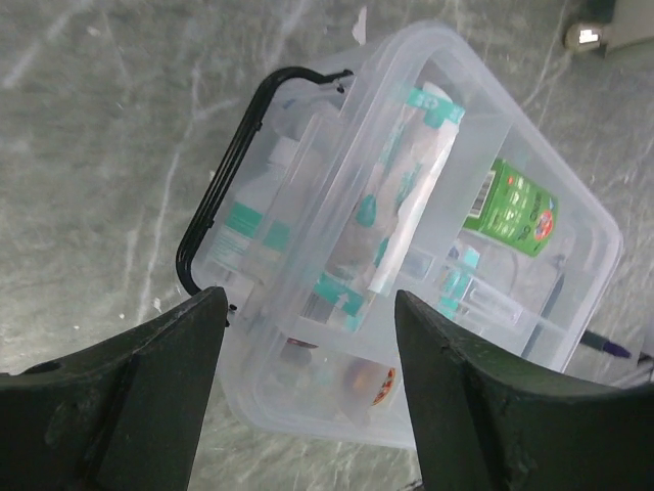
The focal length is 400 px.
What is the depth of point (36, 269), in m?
0.202
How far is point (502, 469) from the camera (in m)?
0.064
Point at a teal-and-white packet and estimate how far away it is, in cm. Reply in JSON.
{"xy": [404, 194], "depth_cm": 15.4}
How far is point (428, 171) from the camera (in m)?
0.154
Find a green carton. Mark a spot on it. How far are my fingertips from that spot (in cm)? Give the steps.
Where the fingertips would meet: pixel (329, 298), depth: about 14.9 cm
Green carton: pixel (511, 209), depth: about 18.1 cm
Ahead = object depth - fingertip depth = 18.1 - 14.9 = 3.2 cm
Right of the fingertips: about 8.3 cm
Down from the fingertips: about -3.6 cm
Distance = sqrt(ahead^2 + right^2 + down^2) = sqrt(3.2^2 + 8.3^2 + (-3.6)^2) = 9.6 cm
